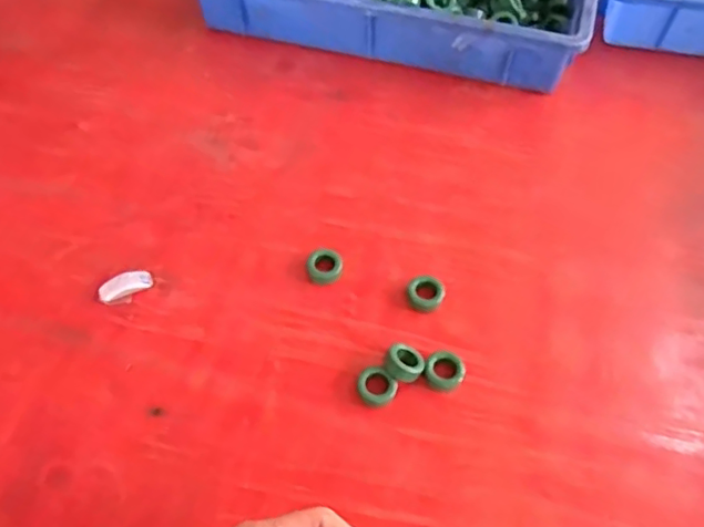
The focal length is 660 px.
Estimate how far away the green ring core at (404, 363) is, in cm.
51.3
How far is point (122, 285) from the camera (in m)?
0.560
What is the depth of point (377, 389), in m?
0.502
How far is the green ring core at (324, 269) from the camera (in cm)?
57.0
